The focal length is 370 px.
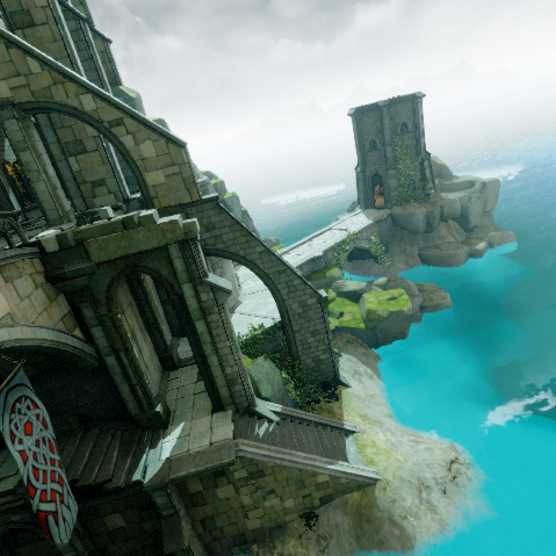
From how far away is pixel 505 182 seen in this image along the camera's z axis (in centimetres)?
7881

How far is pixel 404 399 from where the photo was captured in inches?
800

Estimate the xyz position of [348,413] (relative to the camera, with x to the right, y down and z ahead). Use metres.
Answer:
(3.46, 6.61, 18.08)

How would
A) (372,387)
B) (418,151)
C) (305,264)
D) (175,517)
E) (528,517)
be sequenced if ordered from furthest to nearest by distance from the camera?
(418,151)
(305,264)
(372,387)
(528,517)
(175,517)

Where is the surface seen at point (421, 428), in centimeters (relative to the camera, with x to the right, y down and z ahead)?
(706, 738, 1812)

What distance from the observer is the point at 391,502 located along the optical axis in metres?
14.0

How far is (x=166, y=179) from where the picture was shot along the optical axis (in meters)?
15.3

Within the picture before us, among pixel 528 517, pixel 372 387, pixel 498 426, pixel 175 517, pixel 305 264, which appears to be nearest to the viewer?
pixel 175 517

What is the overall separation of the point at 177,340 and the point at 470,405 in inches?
654

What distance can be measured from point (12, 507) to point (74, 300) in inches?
260

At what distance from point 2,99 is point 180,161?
21.1ft

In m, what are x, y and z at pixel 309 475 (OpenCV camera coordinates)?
(1.17, 7.28, 13.73)

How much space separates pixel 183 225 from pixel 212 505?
10.1 m

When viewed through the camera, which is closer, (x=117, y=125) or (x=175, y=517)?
(x=175, y=517)

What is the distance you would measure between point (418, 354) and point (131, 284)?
18.6 m

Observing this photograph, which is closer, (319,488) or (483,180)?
(319,488)

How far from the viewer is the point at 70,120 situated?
17754mm

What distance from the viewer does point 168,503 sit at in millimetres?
12384

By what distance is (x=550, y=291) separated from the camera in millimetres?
36053

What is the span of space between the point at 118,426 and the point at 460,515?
528 inches

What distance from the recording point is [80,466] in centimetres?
1250

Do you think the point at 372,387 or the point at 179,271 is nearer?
the point at 179,271

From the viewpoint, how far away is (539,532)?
1312 cm
